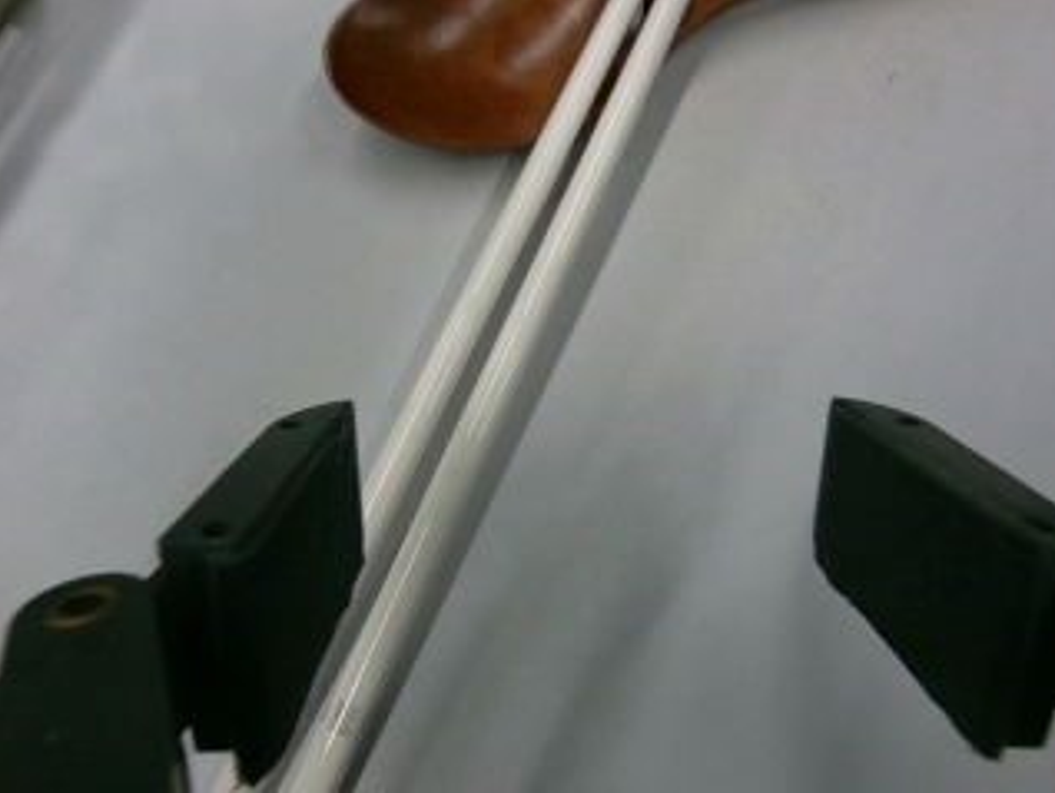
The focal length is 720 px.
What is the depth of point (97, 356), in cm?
14.8
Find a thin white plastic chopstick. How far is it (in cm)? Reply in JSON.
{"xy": [336, 734], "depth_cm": 13.3}
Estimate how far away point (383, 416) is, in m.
0.142
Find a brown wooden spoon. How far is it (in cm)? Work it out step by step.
Pixel: (449, 68)
Edges: (330, 72), (568, 72)
Size in the image = 568 − 330 = 238 px
Real size ≈ 4.4 cm
Distance from the camera = focal length × real size / size in the image = 720 × 4.4 / 238 = 13.3 cm
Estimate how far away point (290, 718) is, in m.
0.073
